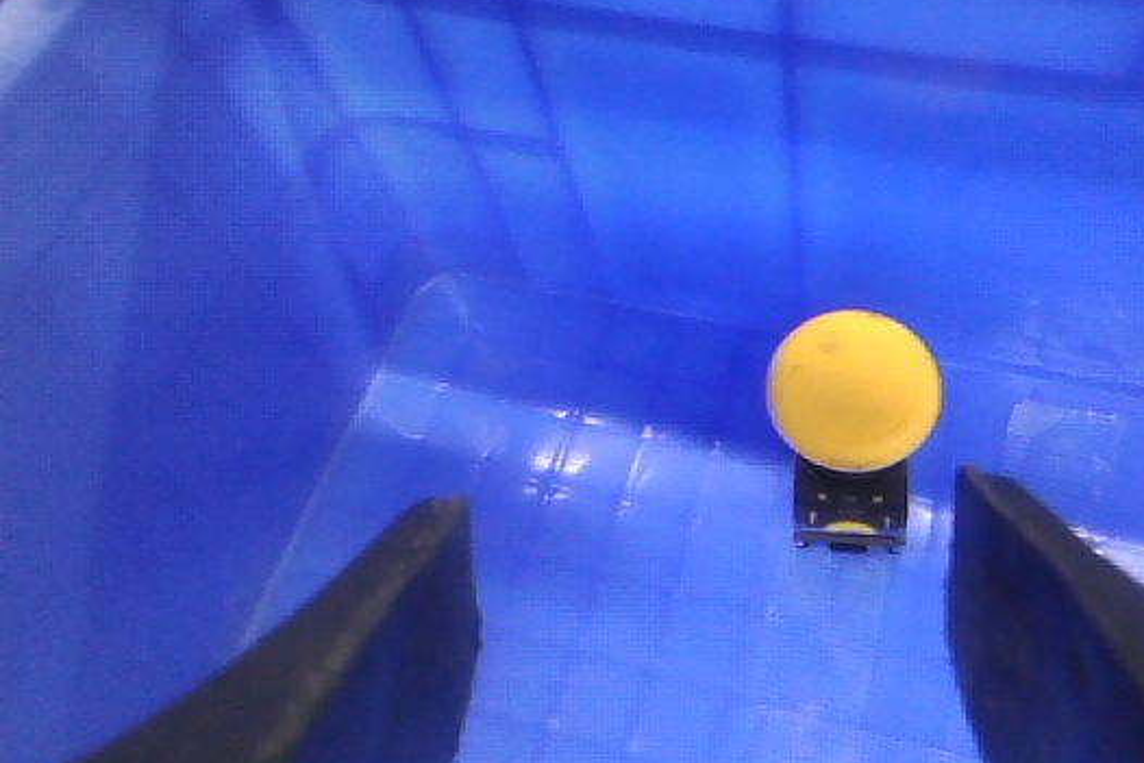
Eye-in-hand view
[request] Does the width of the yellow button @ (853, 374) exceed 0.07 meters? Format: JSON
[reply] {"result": false}
